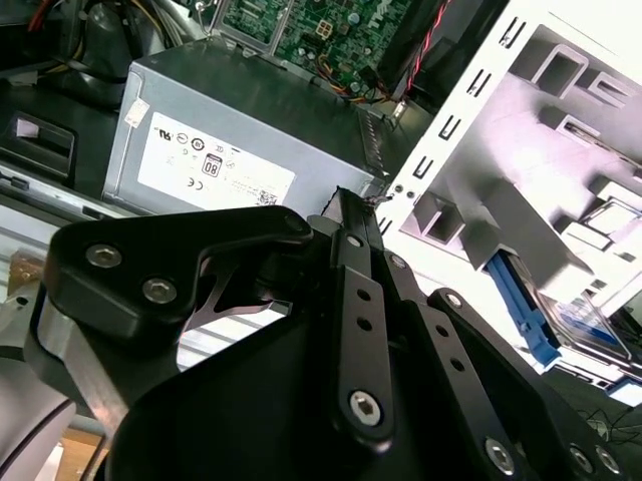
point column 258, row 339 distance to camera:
79 millimetres
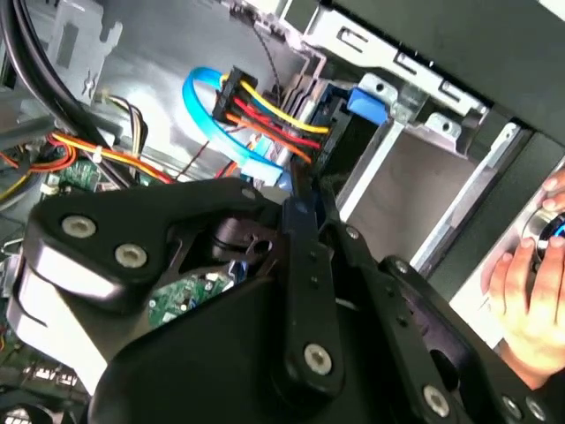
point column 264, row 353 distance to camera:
70 millimetres
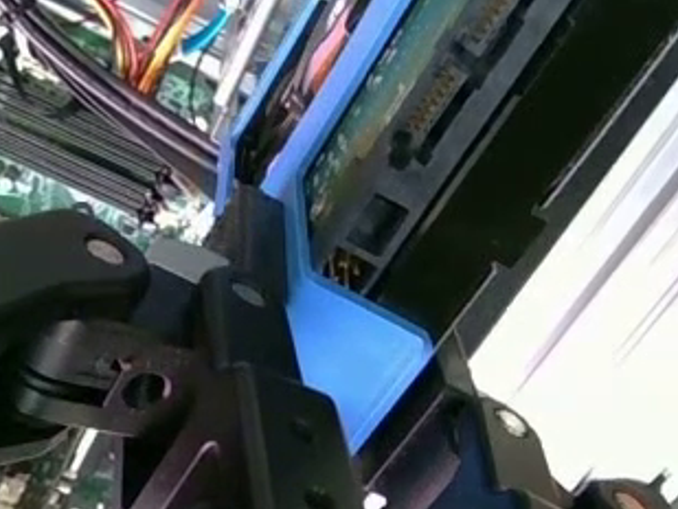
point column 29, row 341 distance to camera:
95 millimetres
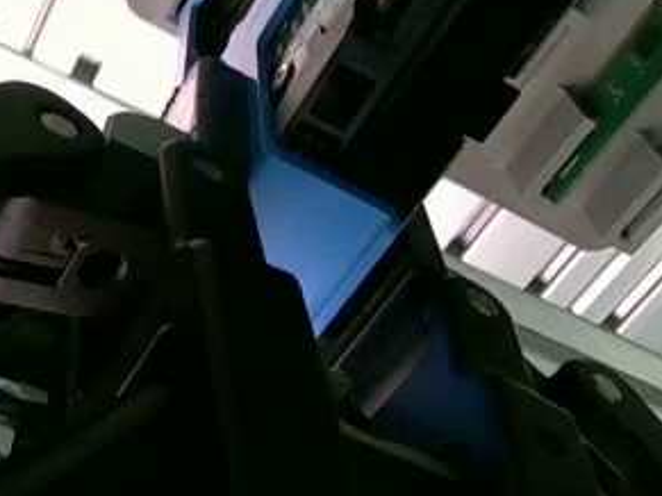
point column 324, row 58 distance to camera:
121 millimetres
